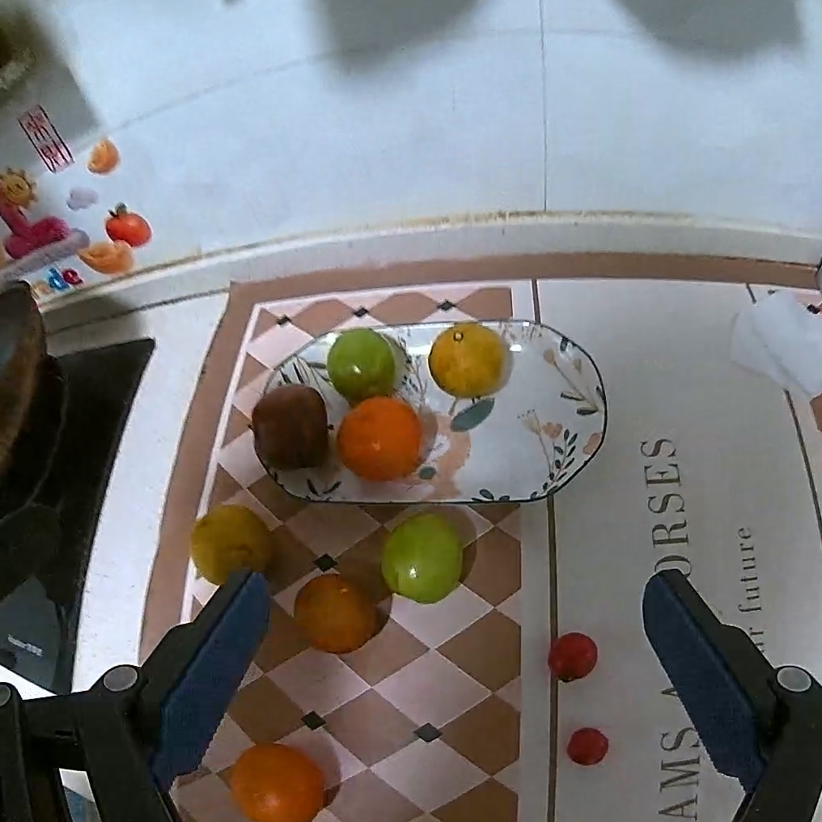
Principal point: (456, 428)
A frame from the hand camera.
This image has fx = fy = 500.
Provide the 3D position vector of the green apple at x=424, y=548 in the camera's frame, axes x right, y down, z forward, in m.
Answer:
(-0.018, 0.070, 0.305)
